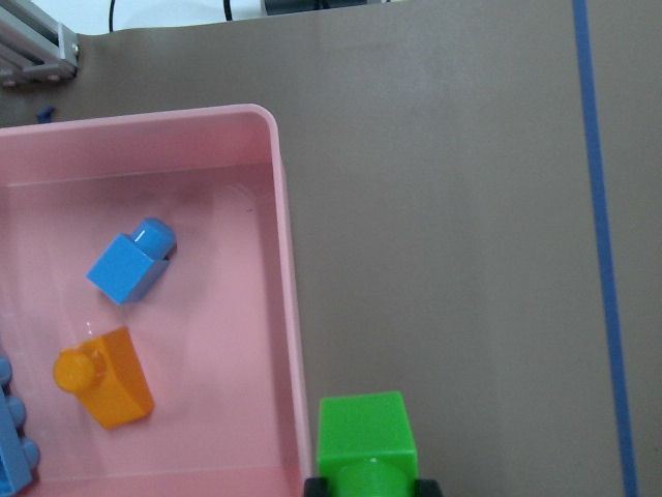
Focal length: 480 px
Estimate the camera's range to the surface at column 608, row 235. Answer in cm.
34 cm

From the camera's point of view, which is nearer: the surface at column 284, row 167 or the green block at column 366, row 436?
The green block at column 366, row 436

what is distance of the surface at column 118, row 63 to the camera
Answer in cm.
36 cm

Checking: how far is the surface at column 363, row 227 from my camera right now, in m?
0.35 m

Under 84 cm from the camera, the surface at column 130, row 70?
Yes

